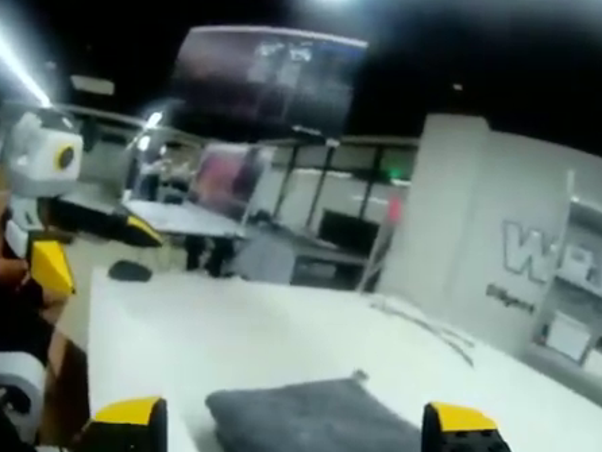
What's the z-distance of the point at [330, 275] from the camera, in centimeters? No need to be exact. About 280 centimeters.
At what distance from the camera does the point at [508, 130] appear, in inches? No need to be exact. About 92 inches.
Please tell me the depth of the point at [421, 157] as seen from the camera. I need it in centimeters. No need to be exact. About 293 centimeters.
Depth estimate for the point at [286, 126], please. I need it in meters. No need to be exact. About 0.76 meters.
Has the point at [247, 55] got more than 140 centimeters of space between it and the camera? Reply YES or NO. NO.
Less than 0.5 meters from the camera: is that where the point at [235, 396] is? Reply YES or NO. YES.
